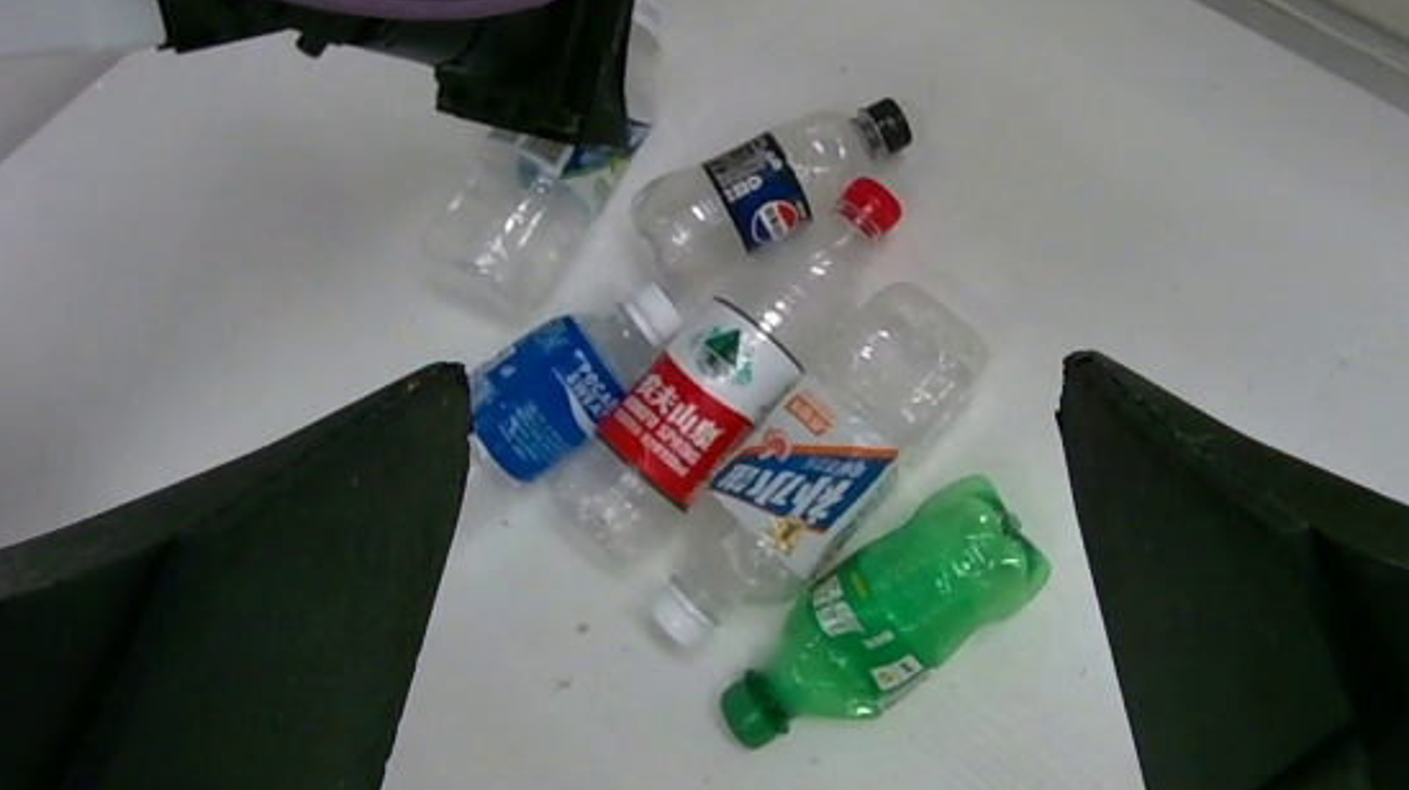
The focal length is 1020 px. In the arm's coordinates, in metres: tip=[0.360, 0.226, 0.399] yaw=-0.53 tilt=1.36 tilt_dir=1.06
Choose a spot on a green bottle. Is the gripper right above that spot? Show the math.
Green bottle: at (894, 611)
Spot straight below the gripper: (887, 637)
Offset right in the image: about 0.003 m
Offset up in the image: about 0.010 m
Image right, in the arm's axes = (cos(yaw), sin(yaw)) = (cos(-0.53), sin(-0.53)) = (0.863, -0.506)
Image up, in the arm's axes = (-sin(yaw), cos(yaw)) = (0.506, 0.863)
Move = offset right * image right + offset up * image up = 0.003 * (0.863, -0.506) + 0.010 * (0.506, 0.863) = (0.008, 0.007) m
Goal = tip + move = (0.360, 0.226) + (0.008, 0.007) = (0.368, 0.233) m
Length of the move = sqrt(0.008^2 + 0.007^2) = 0.011 m
Lined up (within 0.02 m)? 0.011 < 0.02, so yes
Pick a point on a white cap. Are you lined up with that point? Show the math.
White cap: at (683, 624)
Spot straight below the gripper: (887, 637)
Offset right in the image: about -0.092 m
Offset up in the image: about 0.009 m
Image right, in the arm's axes = (cos(yaw), sin(yaw)) = (cos(-0.53), sin(-0.53)) = (0.863, -0.506)
Image up, in the arm's axes = (-sin(yaw), cos(yaw)) = (0.506, 0.863)
Move = offset right * image right + offset up * image up = -0.092 * (0.863, -0.506) + 0.009 * (0.506, 0.863) = (-0.075, 0.054) m
Goal = tip + move = (0.360, 0.226) + (-0.075, 0.054) = (0.285, 0.280) m
Length of the move = sqrt((-0.075)^2 + 0.054^2) = 0.092 m
Lined up (within 0.02 m)? 0.092 >= 0.02, so no
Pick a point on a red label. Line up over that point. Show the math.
Red label: at (673, 432)
Spot straight below the gripper: (887, 637)
Offset right in the image: about -0.094 m
Offset up in the image: about 0.092 m
Image right, in the arm's axes = (cos(yaw), sin(yaw)) = (cos(-0.53), sin(-0.53)) = (0.863, -0.506)
Image up, in the arm's axes = (-sin(yaw), cos(yaw)) = (0.506, 0.863)
Move = offset right * image right + offset up * image up = -0.094 * (0.863, -0.506) + 0.092 * (0.506, 0.863) = (-0.035, 0.127) m
Goal = tip + move = (0.360, 0.226) + (-0.035, 0.127) = (0.325, 0.353) m
Length of the move = sqrt((-0.035)^2 + 0.127^2) = 0.132 m
Lined up before the move (within 0.02 m)? 0.132 >= 0.02, so no
